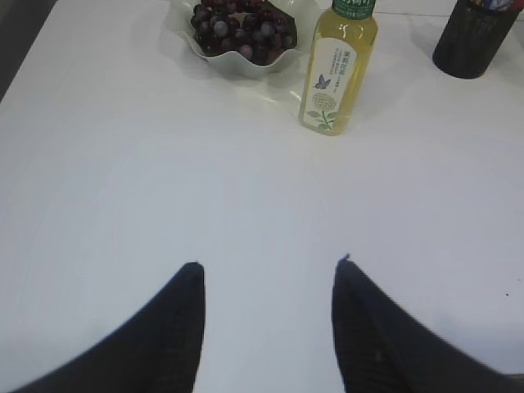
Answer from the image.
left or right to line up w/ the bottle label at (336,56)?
right
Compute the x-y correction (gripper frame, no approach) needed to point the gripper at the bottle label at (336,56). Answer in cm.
right 6.6 centimetres and up 4.6 centimetres
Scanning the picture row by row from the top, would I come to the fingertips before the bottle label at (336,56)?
no
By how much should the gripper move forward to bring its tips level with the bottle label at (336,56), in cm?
30.4 centimetres
